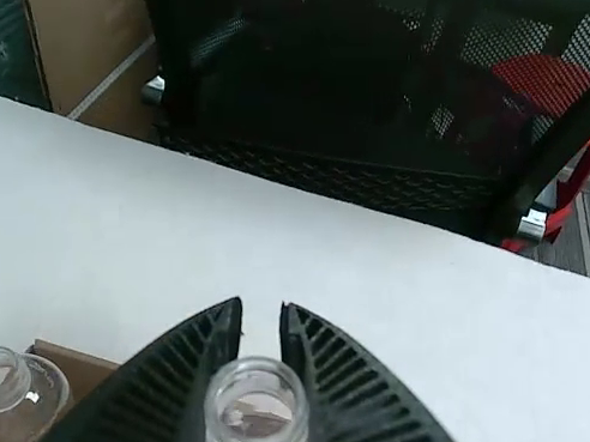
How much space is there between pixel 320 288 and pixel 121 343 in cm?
13.8

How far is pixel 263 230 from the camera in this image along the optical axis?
0.41 m

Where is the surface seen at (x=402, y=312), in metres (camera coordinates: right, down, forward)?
(0.073, 0.062, 0.374)

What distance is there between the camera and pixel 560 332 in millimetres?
377

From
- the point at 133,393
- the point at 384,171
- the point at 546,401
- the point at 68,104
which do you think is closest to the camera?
the point at 133,393

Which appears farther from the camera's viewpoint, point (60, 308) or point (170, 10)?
point (170, 10)

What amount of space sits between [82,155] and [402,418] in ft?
1.38

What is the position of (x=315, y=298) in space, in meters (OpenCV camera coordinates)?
(0.014, 0.054, 0.373)

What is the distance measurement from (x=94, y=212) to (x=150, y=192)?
0.05 m

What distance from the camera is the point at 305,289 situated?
0.38 m

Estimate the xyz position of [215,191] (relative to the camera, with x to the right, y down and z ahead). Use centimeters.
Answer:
(-6.5, -2.4, 44.0)

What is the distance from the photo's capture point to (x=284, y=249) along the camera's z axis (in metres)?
0.40

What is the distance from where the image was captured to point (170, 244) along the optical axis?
1.293ft

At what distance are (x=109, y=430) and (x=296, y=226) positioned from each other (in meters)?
0.34

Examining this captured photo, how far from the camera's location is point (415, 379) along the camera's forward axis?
1.110ft

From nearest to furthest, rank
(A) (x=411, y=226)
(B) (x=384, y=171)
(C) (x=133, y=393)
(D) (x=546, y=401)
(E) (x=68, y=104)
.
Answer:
(C) (x=133, y=393) < (D) (x=546, y=401) < (A) (x=411, y=226) < (B) (x=384, y=171) < (E) (x=68, y=104)

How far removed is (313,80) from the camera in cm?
53.5

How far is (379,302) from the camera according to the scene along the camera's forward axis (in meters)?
0.38

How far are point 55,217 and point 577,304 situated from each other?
38.3cm

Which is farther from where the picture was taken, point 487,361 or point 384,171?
point 384,171

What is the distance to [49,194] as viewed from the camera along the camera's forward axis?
417mm

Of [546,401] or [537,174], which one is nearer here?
[546,401]

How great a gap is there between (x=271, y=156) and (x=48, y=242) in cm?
28.3
